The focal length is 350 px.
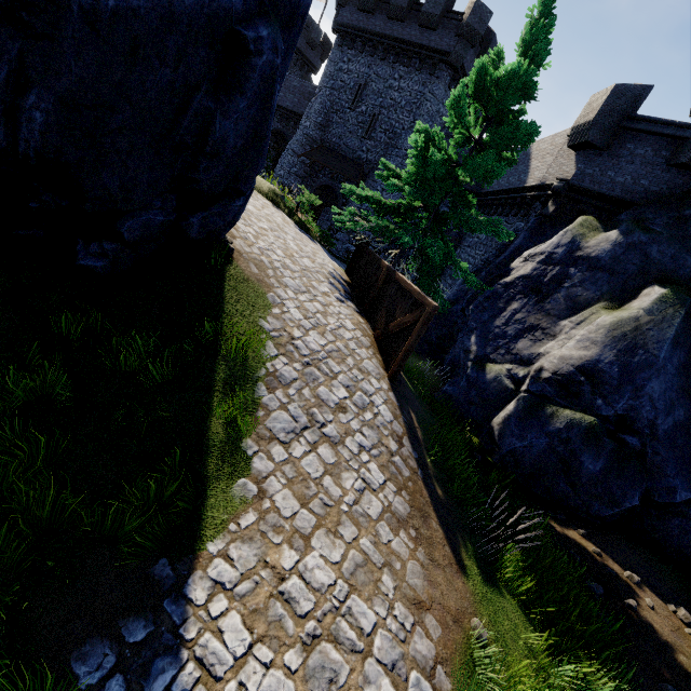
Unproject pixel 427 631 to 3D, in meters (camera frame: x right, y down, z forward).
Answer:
(0.94, 3.29, 3.99)

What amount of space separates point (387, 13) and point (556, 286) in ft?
80.7

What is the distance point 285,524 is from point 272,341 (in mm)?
3210

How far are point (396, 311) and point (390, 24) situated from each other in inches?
1020

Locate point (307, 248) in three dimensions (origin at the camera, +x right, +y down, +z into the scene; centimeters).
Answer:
(-128, -322, 1152)

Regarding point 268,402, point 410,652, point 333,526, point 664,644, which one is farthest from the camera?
point 664,644

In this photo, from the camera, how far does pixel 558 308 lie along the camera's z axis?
35.1 feet

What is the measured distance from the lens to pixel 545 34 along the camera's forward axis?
10.1 m

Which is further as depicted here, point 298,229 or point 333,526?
point 298,229

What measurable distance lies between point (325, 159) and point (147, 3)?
86.8 ft

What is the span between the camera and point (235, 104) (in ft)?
13.7

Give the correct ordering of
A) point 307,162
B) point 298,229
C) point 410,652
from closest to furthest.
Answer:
point 410,652
point 298,229
point 307,162

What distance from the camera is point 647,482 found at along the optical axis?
8.44 metres

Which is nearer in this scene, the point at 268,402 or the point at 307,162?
the point at 268,402

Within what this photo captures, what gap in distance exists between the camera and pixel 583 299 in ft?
34.4

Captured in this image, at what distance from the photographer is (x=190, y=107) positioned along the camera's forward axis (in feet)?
13.1

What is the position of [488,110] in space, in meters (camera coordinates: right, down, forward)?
(4.53, -7.44, 10.95)

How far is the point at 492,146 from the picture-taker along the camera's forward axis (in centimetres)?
1066

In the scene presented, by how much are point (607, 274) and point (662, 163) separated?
191 inches

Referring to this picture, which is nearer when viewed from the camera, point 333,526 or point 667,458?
point 333,526

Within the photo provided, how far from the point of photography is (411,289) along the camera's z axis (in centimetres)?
802

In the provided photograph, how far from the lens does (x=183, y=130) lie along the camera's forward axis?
163 inches

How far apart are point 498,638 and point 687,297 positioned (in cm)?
954
